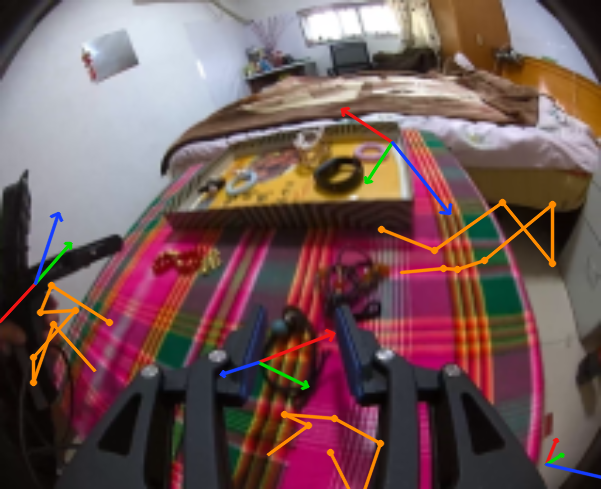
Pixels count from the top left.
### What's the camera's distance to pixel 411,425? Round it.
4 centimeters

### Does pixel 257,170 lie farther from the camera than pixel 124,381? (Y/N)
Y

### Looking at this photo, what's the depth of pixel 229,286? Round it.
21 centimeters

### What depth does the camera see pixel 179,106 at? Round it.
139 centimeters

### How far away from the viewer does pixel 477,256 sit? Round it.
16 centimeters

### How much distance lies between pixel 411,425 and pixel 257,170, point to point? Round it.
37 centimeters

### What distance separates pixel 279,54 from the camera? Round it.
202 centimeters

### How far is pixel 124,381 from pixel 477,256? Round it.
35 centimeters

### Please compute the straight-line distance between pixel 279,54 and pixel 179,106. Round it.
155 centimeters

